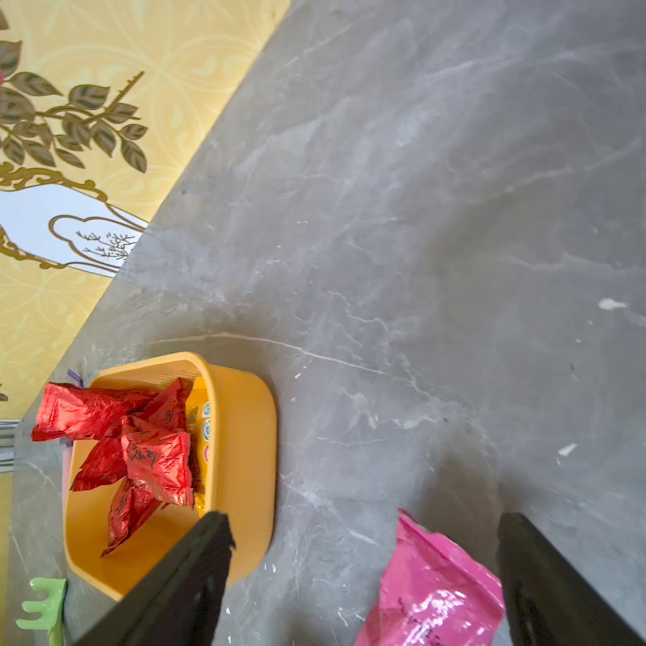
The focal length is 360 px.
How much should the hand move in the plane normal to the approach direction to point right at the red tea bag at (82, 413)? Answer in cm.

You'd move 25.9 cm to the left and 13.2 cm down.

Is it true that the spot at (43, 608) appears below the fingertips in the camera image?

Yes.

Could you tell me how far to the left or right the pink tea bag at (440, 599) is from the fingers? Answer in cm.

Probably 3.4 cm to the right.

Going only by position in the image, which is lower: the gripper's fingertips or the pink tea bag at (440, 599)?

The pink tea bag at (440, 599) is lower in the image.

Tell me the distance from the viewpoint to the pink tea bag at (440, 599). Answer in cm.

Maybe 15.3 cm.

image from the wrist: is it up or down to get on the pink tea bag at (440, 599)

Down from the camera's view.

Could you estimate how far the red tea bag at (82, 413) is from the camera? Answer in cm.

It's 33.8 cm away.

